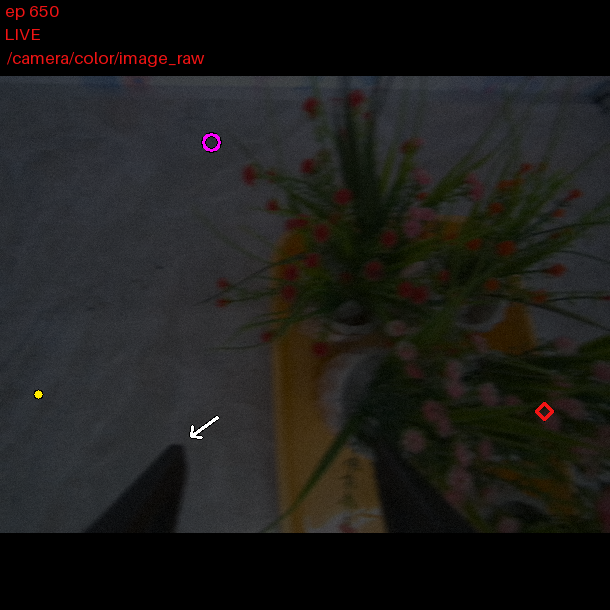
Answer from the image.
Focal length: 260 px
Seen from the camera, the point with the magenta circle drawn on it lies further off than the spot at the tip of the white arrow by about 8.1 cm.
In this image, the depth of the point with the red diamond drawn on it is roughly 14.6 cm.
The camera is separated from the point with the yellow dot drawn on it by 22.8 cm.
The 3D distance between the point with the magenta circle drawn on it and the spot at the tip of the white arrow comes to 33.5 cm.
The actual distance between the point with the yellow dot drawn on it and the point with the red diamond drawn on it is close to 40.0 cm.
